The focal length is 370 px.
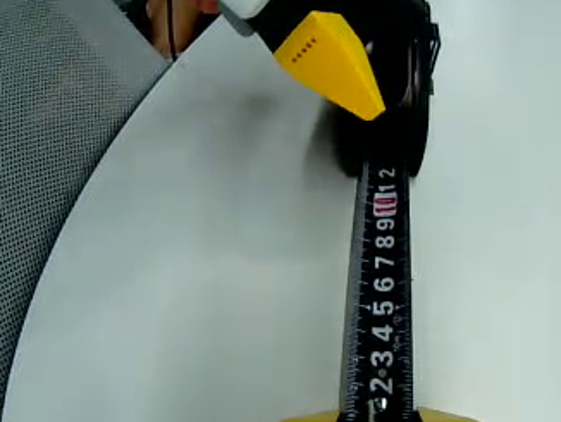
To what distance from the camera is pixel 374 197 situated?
16.3cm

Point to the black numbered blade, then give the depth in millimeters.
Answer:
[382, 309], 127 millimeters

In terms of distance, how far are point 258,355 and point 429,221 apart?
10.0cm

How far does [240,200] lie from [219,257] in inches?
1.40

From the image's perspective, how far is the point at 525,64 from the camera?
0.732 ft

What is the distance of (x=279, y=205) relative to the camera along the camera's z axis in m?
0.192

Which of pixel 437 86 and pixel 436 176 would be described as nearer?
pixel 436 176

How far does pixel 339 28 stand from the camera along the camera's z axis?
13.0cm

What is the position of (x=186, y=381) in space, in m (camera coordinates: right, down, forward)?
(-0.045, 0.074, 0.148)

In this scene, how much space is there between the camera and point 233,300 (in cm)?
16.6

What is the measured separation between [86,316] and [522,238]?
9.27 inches

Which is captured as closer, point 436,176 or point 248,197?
point 436,176

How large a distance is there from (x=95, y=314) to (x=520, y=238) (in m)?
0.227

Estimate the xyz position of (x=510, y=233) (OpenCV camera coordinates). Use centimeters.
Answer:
(10.6, 0.9, 14.6)

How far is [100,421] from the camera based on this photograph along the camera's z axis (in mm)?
146

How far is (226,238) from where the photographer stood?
18.8cm

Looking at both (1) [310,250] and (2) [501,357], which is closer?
(2) [501,357]

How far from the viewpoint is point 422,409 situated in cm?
9.6
